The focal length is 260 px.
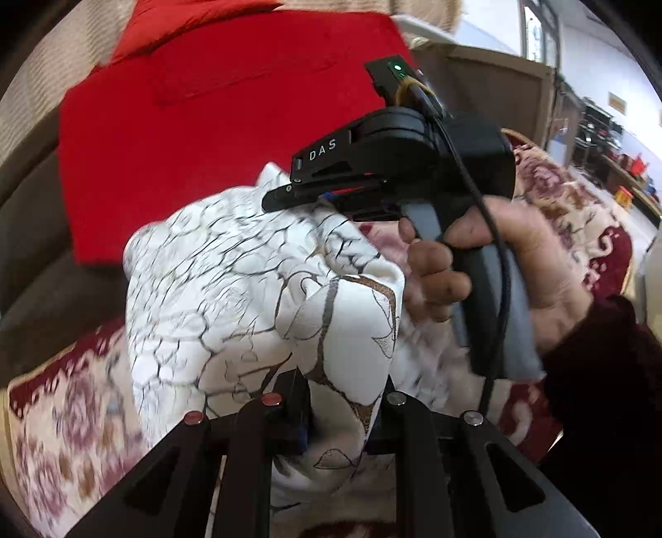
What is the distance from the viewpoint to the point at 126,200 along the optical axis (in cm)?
30.8

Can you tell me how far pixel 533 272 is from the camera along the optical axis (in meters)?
0.084

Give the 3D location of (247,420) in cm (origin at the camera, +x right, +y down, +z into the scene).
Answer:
(-2.5, 4.2, 6.7)

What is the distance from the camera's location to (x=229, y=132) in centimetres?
37.4

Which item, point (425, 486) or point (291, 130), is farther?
point (291, 130)

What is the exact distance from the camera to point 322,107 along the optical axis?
1.403 feet

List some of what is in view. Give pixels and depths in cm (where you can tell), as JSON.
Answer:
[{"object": "floral cover", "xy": [62, 435]}, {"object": "red cushion", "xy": [199, 137], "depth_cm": 35.5}]

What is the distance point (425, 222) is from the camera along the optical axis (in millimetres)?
110

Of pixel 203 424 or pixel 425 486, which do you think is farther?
pixel 203 424

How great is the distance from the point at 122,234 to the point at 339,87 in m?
0.517

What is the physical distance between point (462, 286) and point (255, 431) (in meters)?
0.094

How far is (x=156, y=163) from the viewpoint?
12.85 inches

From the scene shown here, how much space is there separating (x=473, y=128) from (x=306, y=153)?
85 millimetres

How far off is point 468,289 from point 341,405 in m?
0.070

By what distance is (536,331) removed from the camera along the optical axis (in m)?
0.080

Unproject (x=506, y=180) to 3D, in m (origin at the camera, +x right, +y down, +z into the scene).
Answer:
(0.075, -0.044, 0.083)

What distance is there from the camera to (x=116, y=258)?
31.2cm

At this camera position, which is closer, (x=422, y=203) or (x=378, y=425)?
(x=378, y=425)
